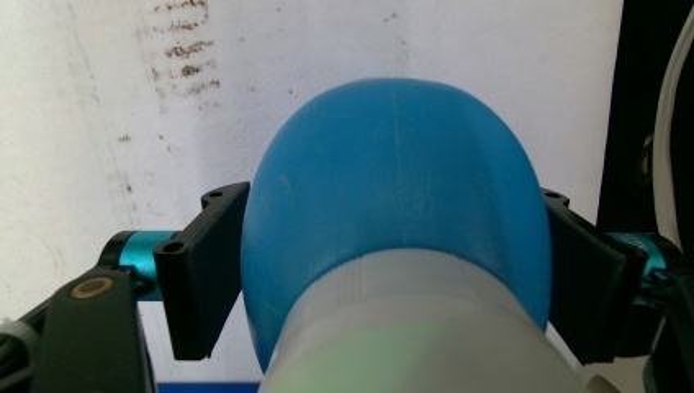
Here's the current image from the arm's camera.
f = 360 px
Q1. Estimate depth: the spot at pixel (90,249). Measure in millimeters. Answer in JSON.
A1. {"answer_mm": 239}

Q2. Between the spot at pixel (608,180) and the spot at pixel (77,223), how far is it? Measure in millimeters. Answer in JSON.
A2. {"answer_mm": 345}

Q3. How far back is the spot at pixel (77,223) relative to the spot at pixel (478,71), as seen by the camera? Measure in millimeters. Answer in JSON.
A3. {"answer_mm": 35}

Q4. The spot at pixel (285,84) from the spot at pixel (478,71), distance? Measure in millimeters. Answer in JSON.
A4. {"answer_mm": 110}

Q5. The spot at pixel (243,364) from the spot at pixel (90,249), distance? Measure in millimeters. Answer in JSON.
A5. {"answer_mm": 132}

